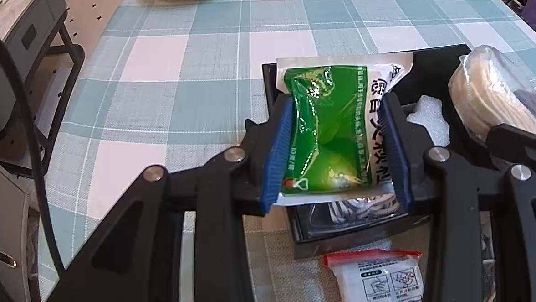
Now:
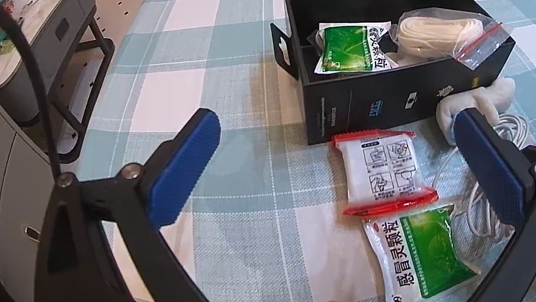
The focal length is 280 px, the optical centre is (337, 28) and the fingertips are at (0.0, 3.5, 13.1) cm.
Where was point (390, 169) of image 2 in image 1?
[394, 300]
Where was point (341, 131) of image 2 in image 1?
[335, 250]
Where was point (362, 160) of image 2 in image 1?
[361, 289]
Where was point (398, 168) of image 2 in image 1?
[403, 298]
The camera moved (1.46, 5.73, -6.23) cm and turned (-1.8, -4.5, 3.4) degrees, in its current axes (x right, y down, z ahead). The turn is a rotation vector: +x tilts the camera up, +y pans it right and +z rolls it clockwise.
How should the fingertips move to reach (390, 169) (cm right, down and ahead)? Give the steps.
In image 1: (394, 300)
Lens distortion: too large to triangulate
Depth by eye ≈ 16.5 cm
Right of the camera ≈ 3.5 cm
Down from the camera ≈ 9.2 cm
Offset = (right, down, depth) − fingertips = (3.5, 9.2, 16.5) − (0.0, 3.5, 13.1) = (3.5, 5.7, 3.4) cm
Would the fingertips close on that exact spot? no
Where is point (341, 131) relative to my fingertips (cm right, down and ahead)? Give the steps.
In image 1: (335, 250)
Lens distortion: too large to triangulate
Depth by eye ≈ 20.3 cm
Right of the camera ≈ 0.3 cm
Down from the camera ≈ 7.8 cm
Offset = (right, down, depth) − fingertips = (0.3, 7.8, 20.3) − (0.0, 3.5, 13.1) = (0.3, 4.3, 7.2) cm
Would the fingertips close on that exact spot? no
